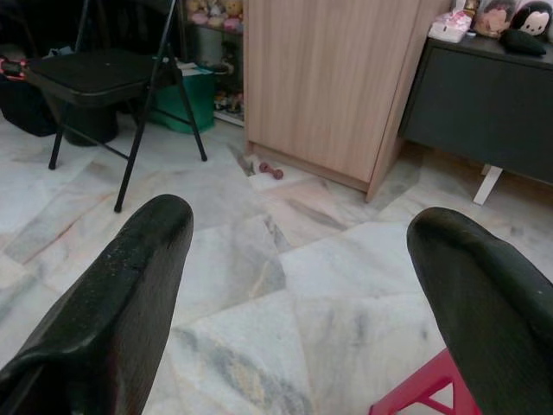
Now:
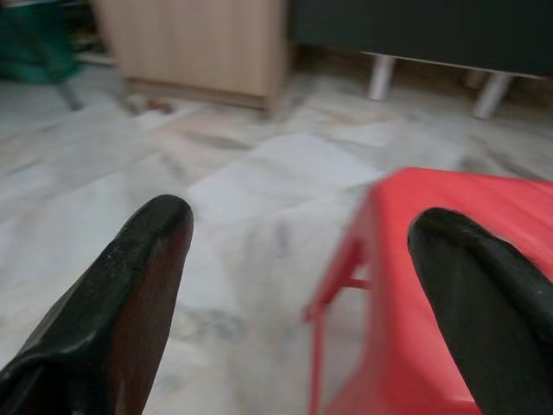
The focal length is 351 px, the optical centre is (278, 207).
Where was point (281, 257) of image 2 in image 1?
[356, 346]
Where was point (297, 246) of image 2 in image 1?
[373, 340]
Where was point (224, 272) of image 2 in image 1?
[300, 346]
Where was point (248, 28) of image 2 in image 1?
[368, 124]
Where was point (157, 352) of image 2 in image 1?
on the gripper
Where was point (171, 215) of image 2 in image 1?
on the gripper
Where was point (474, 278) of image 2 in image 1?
on the gripper
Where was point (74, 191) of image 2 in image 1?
hidden
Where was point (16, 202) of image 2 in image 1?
hidden
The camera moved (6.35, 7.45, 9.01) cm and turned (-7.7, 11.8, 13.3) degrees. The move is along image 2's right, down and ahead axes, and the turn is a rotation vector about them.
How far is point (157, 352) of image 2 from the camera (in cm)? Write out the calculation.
In image 1: it moves with the camera, so can't triangulate
Depth by eye ≈ 7.8 cm
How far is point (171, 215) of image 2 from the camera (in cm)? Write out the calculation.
In image 1: it moves with the camera, so can't triangulate
Depth by eye ≈ 8.9 cm
